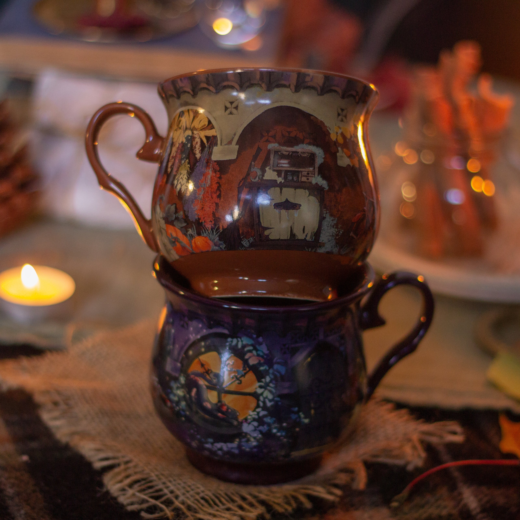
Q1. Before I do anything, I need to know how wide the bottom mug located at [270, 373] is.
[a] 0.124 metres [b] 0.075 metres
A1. [b] 0.075 metres

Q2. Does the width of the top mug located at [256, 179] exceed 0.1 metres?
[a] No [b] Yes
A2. [a] No

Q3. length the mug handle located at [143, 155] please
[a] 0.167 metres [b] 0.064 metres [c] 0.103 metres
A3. [b] 0.064 metres

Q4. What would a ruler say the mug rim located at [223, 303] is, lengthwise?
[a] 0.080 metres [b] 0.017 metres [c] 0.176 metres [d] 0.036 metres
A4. [a] 0.080 metres

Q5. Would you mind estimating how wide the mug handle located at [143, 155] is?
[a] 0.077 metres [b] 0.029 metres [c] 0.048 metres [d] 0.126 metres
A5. [b] 0.029 metres

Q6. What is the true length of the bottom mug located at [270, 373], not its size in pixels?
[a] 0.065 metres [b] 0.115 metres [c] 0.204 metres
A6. [b] 0.115 metres

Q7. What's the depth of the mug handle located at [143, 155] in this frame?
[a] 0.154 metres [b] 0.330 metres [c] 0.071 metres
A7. [b] 0.330 metres

